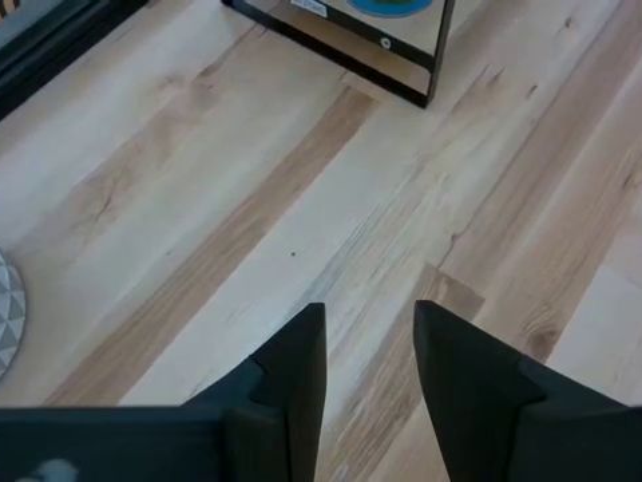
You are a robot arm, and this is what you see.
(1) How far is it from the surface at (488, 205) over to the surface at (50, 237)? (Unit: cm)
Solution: ~28.8 cm
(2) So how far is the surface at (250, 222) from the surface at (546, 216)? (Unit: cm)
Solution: ~18.8 cm
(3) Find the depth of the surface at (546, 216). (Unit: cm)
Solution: ~26.9 cm
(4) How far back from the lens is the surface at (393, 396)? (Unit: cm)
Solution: ~23.2 cm
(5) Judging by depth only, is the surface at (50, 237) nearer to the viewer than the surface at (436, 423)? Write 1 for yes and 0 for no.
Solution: 0
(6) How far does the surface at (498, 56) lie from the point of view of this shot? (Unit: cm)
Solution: ~32.6 cm
